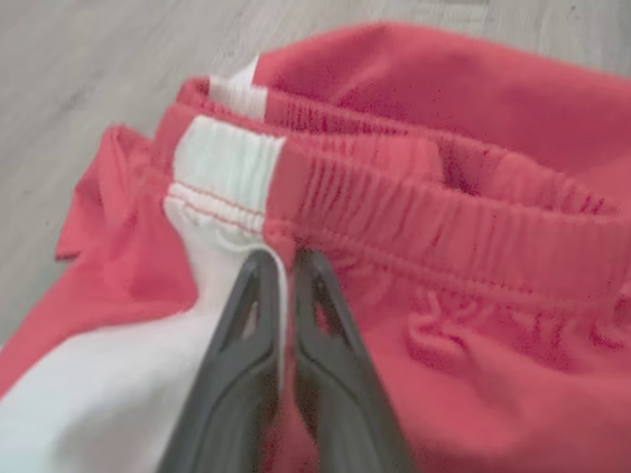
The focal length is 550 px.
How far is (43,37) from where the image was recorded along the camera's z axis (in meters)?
1.10

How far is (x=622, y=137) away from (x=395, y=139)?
5.8cm

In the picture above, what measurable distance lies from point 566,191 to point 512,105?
3.1 centimetres

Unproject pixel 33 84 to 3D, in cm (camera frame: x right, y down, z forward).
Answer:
(-53.3, -28.7, 99.4)

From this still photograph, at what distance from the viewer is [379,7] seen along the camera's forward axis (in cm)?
103.3

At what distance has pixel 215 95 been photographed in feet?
0.53

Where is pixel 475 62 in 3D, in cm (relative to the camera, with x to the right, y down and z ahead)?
(4.4, -4.8, 15.3)

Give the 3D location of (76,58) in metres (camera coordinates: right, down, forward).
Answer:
(-0.466, -0.348, 1.034)

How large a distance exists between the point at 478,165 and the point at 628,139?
0.128ft

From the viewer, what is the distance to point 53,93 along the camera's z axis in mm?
969

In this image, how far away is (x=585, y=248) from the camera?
0.380ft

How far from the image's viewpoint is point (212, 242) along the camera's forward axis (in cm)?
12.6

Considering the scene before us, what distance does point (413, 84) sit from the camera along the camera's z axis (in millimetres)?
161

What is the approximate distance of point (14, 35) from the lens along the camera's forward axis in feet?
3.68

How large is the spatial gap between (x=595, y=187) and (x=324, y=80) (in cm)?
8.2

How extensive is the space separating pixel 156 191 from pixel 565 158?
10.8cm

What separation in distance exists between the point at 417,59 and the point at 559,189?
56mm

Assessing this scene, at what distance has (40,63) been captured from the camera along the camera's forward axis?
1.04 meters
